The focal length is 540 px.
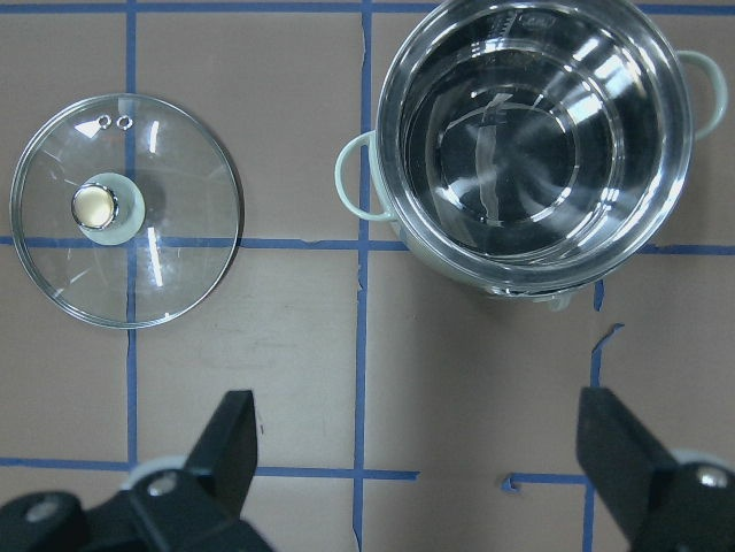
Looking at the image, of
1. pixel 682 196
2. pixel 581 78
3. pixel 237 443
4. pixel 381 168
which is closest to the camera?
pixel 237 443

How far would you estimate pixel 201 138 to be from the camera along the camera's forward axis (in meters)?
0.547

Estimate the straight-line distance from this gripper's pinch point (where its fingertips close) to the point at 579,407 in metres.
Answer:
0.046

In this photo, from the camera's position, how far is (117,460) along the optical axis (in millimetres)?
568

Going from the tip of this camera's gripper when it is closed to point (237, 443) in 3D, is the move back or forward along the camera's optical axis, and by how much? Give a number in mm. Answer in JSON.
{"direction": "back", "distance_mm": 34}

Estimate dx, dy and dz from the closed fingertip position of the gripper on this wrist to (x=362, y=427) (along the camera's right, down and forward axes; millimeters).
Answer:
(-27, 121, 400)

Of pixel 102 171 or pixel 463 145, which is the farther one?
pixel 102 171

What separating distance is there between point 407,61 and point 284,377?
0.331 m

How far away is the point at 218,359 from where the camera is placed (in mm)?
560

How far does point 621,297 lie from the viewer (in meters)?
0.545

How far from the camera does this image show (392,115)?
0.413m

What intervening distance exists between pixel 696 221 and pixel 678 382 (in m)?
0.165

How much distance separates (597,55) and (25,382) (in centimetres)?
63.7

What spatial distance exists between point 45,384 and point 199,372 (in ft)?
0.543

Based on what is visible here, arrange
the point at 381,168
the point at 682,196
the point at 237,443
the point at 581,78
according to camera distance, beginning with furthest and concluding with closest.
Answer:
the point at 682,196 > the point at 581,78 > the point at 381,168 > the point at 237,443

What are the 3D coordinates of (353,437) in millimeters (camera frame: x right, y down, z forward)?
(-25, 171, 560)

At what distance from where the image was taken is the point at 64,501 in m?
0.094

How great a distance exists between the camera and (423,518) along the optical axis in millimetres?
563

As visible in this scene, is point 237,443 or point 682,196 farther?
point 682,196

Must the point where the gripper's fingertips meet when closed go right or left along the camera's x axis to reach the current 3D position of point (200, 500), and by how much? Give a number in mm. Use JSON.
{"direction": "left", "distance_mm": 43}

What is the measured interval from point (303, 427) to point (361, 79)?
361mm

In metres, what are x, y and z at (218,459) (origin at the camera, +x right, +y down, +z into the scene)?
(-0.033, 0.038, 0.111)

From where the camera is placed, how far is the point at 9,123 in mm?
552

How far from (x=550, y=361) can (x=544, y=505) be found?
15.2 centimetres

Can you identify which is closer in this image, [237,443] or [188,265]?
[237,443]

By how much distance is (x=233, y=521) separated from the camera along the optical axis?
0.081 meters

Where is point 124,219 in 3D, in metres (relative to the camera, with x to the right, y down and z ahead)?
(-0.239, -0.052, 0.508)
